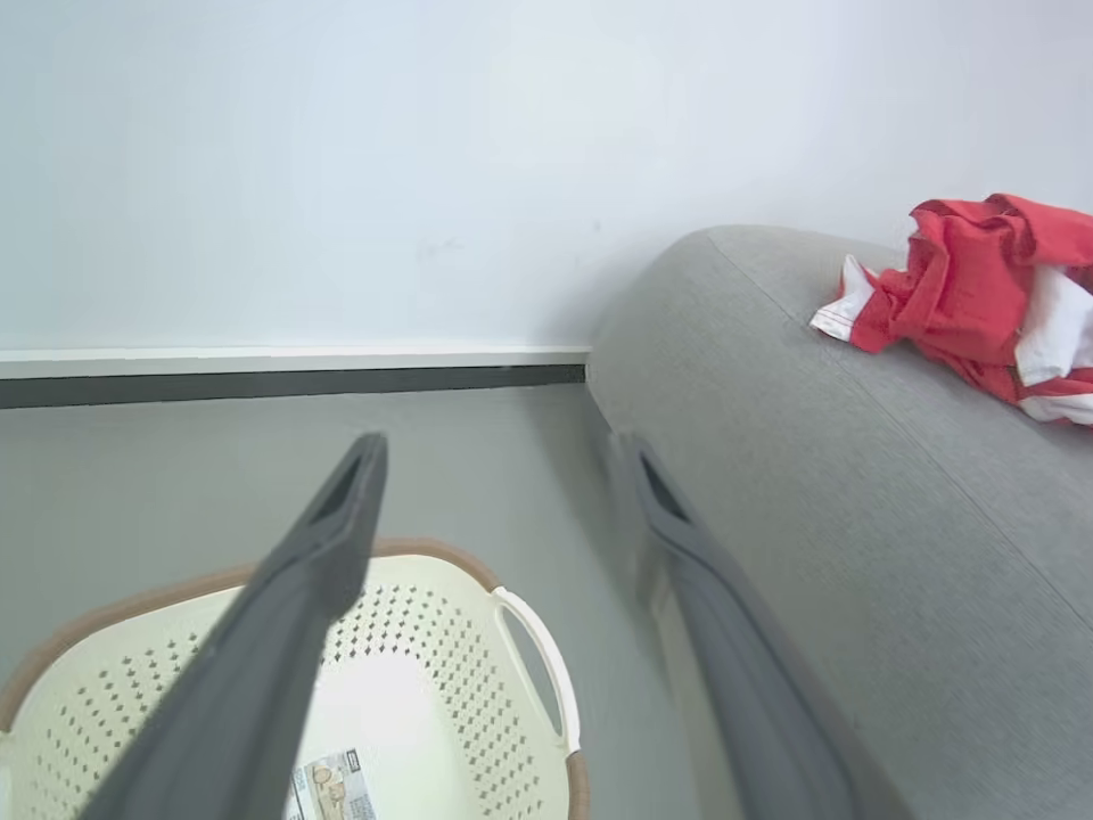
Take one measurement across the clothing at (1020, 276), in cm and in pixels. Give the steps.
Real size ≈ 13.7 cm
Edge pixels: (976, 389), (1049, 206)
Size in the image = √((1049 - 976)² + (389 - 206)²) = 197 px
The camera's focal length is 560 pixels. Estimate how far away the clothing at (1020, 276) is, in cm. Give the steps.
Distance from the camera = focal length × real size / size in the image = 560 × 13.7 / 197 = 38.9 cm
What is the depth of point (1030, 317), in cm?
38.1
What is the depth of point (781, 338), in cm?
47.2
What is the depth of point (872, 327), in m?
0.435
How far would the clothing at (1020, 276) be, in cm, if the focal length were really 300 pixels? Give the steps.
Distance from the camera = focal length × real size / size in the image = 300 × 13.7 / 197 = 20.9 cm
